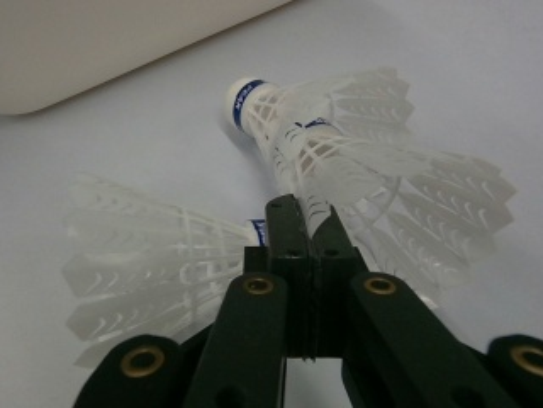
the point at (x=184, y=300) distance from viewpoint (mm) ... 105
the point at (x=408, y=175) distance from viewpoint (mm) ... 116
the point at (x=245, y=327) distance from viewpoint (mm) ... 61
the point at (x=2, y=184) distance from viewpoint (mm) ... 174
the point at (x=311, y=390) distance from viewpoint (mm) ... 124
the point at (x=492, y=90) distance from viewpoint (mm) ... 193
